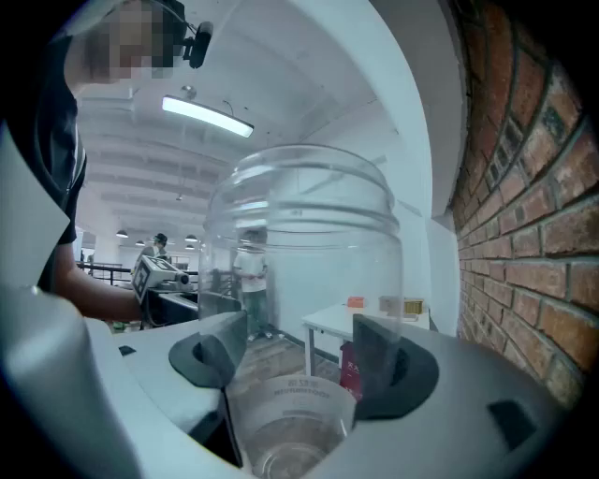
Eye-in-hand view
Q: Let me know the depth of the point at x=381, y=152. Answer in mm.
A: About 1121 mm
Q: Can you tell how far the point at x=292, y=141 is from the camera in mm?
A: About 2232 mm
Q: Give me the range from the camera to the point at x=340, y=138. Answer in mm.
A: About 1523 mm
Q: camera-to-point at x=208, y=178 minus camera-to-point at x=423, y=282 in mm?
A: About 2410 mm
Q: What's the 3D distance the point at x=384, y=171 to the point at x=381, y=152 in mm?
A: About 219 mm
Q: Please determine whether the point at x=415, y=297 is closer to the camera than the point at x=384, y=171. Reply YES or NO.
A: YES
